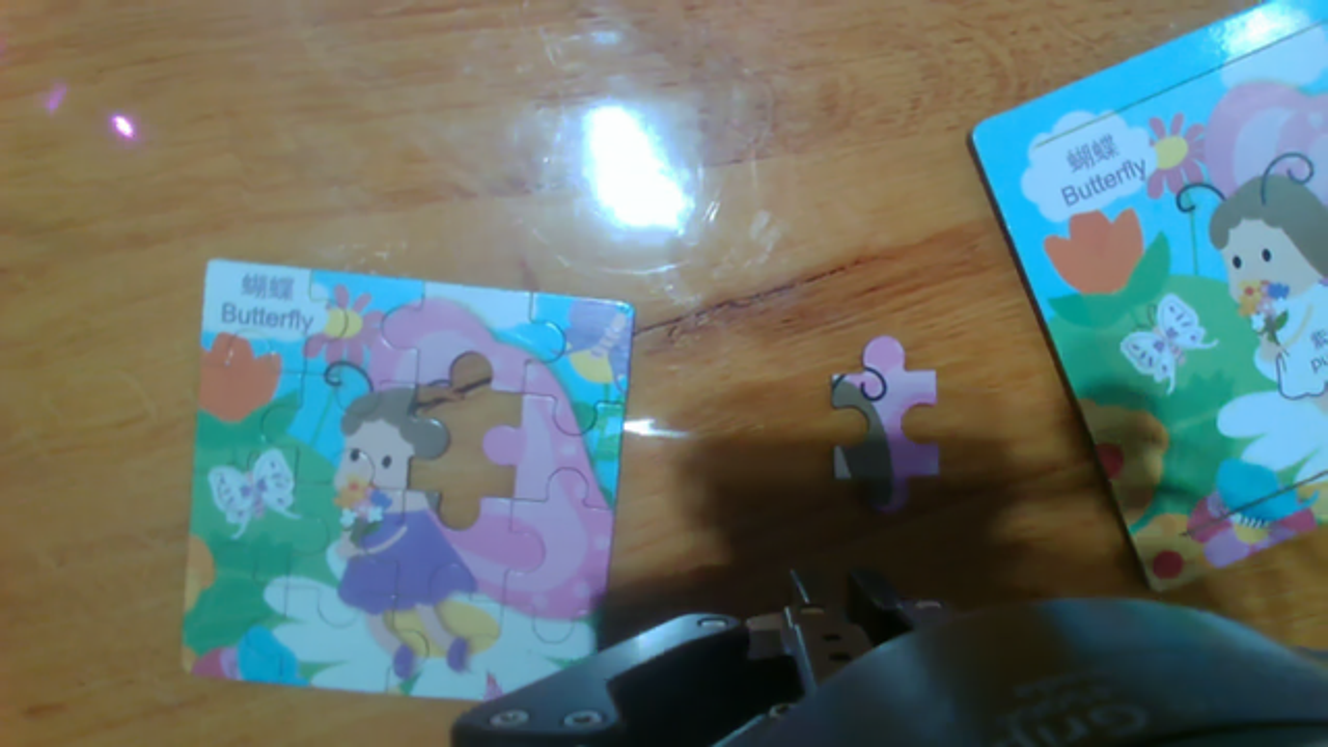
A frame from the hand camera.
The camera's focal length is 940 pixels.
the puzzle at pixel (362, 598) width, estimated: 12.0 cm
